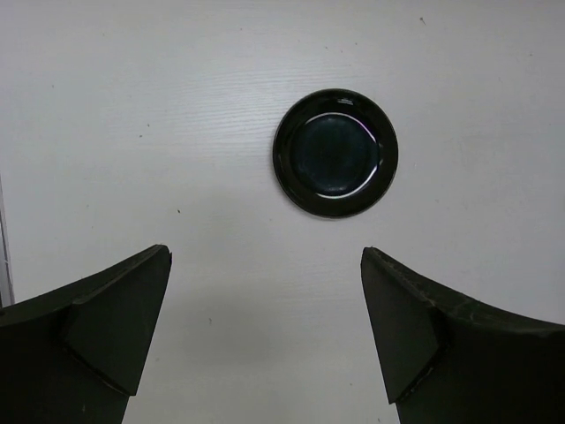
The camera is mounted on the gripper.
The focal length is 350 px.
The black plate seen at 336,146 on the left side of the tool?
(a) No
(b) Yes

(a)

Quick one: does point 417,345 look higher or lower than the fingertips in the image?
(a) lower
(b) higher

(a)

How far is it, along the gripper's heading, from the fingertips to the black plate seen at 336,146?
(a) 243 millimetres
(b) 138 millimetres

(a)

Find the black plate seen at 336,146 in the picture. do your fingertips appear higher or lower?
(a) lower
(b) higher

(a)

